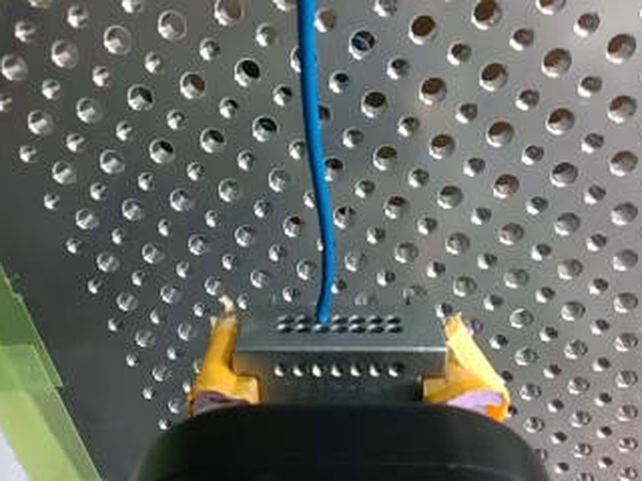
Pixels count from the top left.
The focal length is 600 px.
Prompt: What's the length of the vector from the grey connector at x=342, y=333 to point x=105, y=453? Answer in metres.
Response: 0.237 m

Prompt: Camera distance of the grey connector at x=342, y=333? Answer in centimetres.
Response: Estimated at 11.7 cm.

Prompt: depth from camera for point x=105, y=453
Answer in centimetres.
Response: Roughly 30.5 cm.

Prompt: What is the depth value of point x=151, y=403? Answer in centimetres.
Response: Roughly 28.6 cm.

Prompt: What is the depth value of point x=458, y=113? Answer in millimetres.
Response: The depth is 210 mm.

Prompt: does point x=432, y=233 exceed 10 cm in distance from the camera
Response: yes

